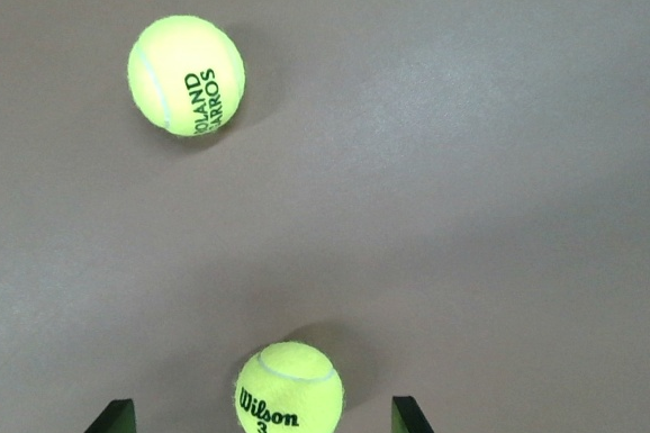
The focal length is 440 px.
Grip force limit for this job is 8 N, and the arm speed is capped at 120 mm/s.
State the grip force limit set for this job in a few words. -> 8 N
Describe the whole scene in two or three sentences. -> Two yellow-green tennis balls rest on a plain grey surface, one near the upper left and the other near the bottom edge. The upper one has Roland Garros lettering and the lower one is marked Wilson with a 3. Two dark gripper fingertips show at the bottom of the view, on either side of the lower ball.
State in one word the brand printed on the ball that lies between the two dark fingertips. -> Wilson
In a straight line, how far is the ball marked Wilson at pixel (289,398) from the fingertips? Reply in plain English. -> The ball marked Wilson at pixel (289,398) sits 88 mm from the gripper's fingertips.
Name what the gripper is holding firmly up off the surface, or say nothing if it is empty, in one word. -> Nothing
